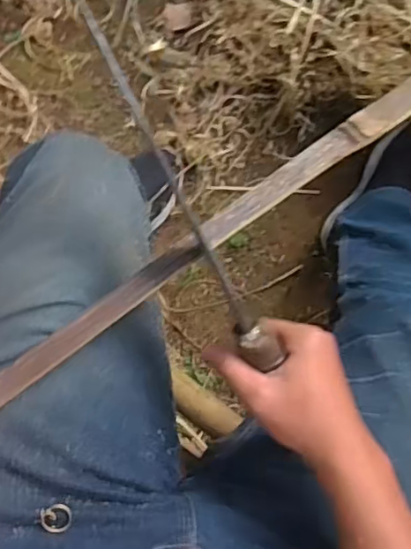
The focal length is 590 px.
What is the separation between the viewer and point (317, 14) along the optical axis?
958 millimetres

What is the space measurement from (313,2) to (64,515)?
0.855 metres

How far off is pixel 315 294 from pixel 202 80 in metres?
0.412

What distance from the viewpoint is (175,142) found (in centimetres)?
99.4

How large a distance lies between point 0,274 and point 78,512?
18.5 centimetres

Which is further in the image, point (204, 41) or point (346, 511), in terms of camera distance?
point (204, 41)

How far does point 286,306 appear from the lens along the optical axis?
1.056 meters

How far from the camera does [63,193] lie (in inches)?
17.78

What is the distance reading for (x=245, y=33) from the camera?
3.283 ft

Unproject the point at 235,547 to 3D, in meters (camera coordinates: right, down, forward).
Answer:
(0.022, 0.205, 0.431)

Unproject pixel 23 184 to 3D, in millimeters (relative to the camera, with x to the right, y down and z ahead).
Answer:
(-148, -72, 474)

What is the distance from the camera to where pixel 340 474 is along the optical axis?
0.388 metres

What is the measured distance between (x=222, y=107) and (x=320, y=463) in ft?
2.471

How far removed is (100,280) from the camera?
1.428ft

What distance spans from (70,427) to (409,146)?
78.0 centimetres

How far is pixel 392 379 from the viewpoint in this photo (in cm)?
54.1

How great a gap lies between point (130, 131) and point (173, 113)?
7.7 centimetres

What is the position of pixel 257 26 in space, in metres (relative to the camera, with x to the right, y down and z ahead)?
(0.081, -0.395, 0.996)

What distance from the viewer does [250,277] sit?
1047mm
